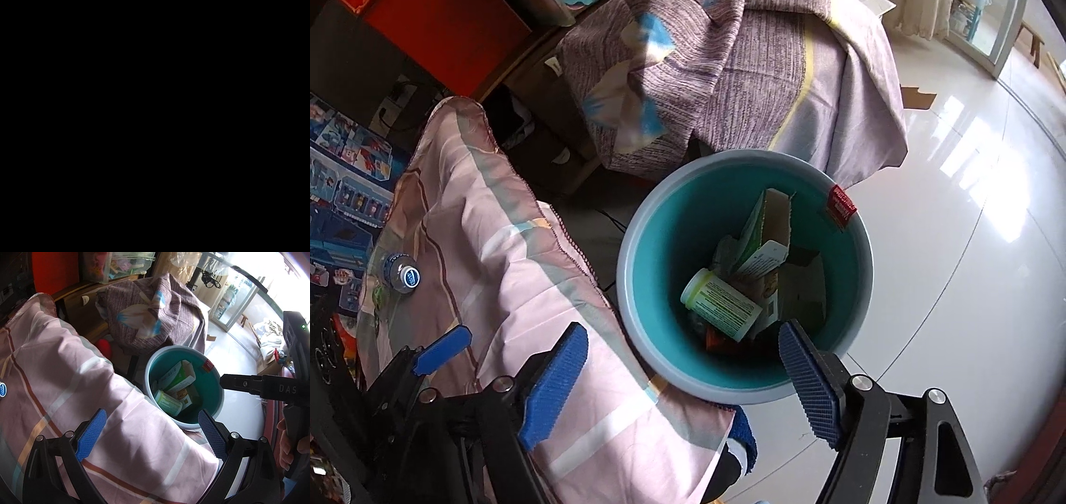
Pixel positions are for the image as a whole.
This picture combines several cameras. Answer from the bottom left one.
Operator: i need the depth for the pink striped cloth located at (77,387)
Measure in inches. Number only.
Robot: 6.2
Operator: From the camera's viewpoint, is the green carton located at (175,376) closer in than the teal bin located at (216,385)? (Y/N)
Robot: N
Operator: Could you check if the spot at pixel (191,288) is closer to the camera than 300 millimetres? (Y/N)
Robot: N
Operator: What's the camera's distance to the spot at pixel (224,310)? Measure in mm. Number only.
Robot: 1241
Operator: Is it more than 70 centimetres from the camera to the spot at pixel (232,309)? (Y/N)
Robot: Y
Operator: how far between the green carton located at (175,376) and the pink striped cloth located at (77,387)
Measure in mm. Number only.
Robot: 295
